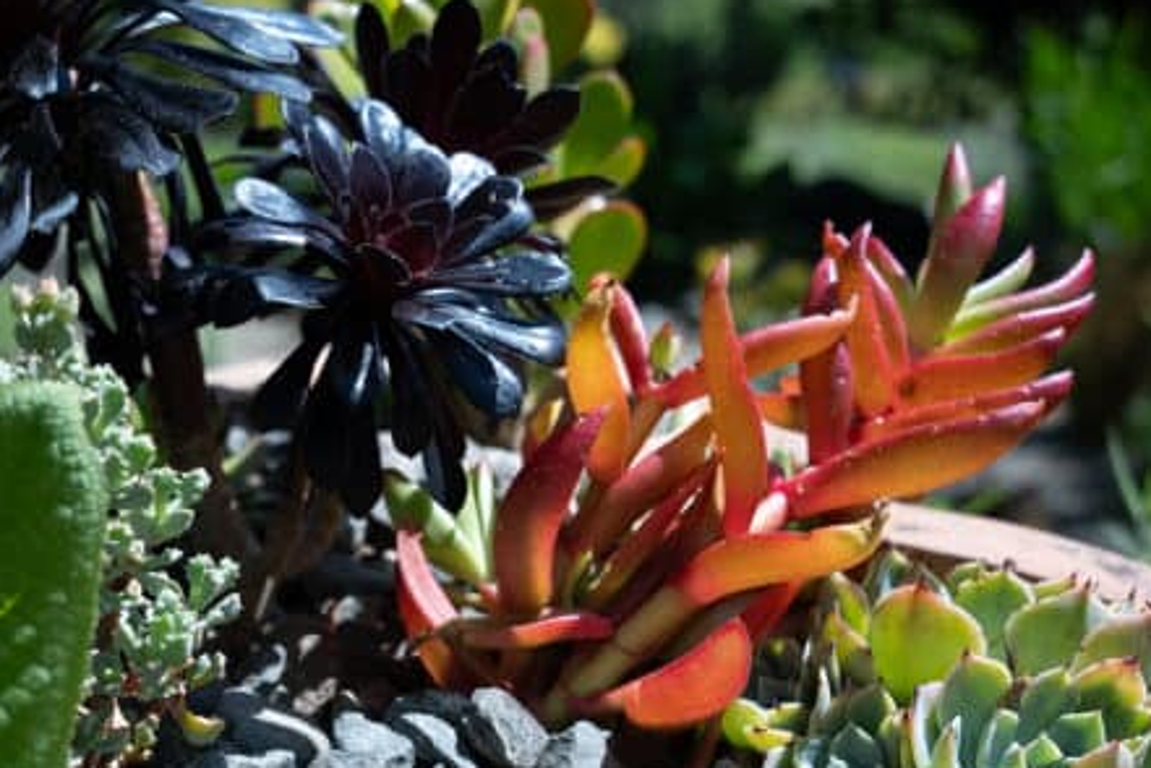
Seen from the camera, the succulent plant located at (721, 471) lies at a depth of 0.610 m.
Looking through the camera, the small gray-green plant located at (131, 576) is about 0.575 m away.
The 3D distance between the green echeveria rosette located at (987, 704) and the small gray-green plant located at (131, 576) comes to 0.183 m.
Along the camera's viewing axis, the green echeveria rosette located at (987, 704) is 0.589 m out.
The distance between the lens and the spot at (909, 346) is 0.620 m.
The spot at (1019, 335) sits 0.611 m from the camera.
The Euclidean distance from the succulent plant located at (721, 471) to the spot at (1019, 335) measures 0.072 m.
